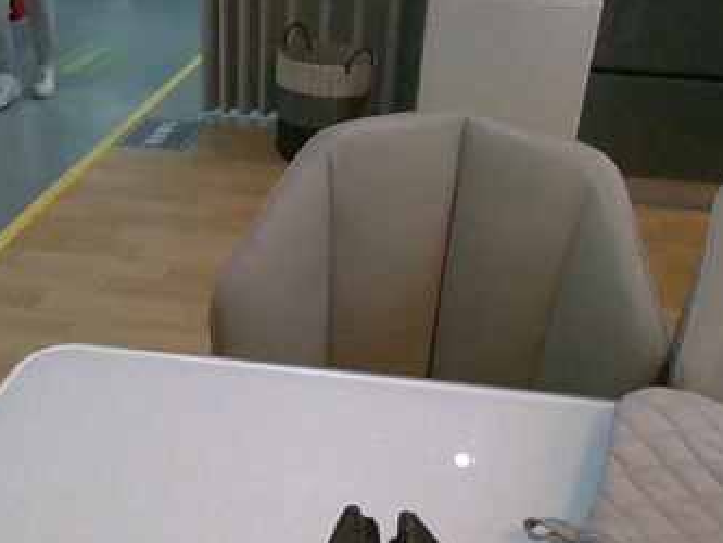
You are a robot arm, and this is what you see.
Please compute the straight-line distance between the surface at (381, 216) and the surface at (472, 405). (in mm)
roughly 238 mm
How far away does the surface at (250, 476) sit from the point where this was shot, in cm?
It's about 65.7 cm away.
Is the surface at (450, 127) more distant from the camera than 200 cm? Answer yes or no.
No.
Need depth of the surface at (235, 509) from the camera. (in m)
It's 0.622 m away.
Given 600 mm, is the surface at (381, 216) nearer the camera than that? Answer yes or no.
No.
